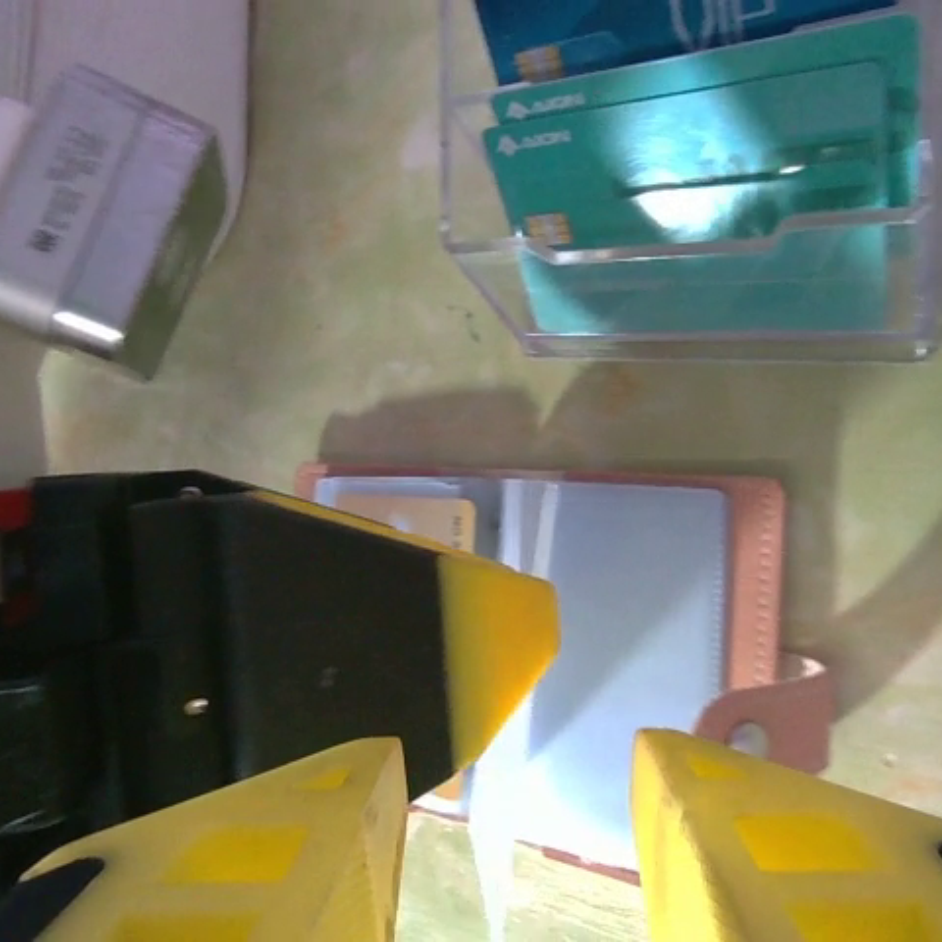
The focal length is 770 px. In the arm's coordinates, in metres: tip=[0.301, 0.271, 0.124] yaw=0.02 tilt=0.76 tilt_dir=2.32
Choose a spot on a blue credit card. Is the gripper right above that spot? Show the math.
Blue credit card: pixel (540, 40)
Where the gripper would land: (746, 663)
Gap right in the image ≈ -0.027 m
Gap up in the image ≈ 0.142 m
Image right, in the arm's axes = (cos(yaw), sin(yaw)) = (cos(0.02), sin(0.02)) = (1.000, 0.020)
Image up, in the arm's axes = (-sin(yaw), cos(yaw)) = (-0.020, 1.000)
Move = gap right × image right + gap up × image up = -0.027 × (1.000, 0.020) + 0.142 × (-0.020, 1.000) = (-0.030, 0.141) m
Goal = tip + move = (0.301, 0.271) + (-0.030, 0.141) = (0.271, 0.412) m
Distance to move = √((-0.030)² + 0.141²) = 0.144 m
Lined up (within 0.02 m)? 0.144 ≥ 0.02, so no
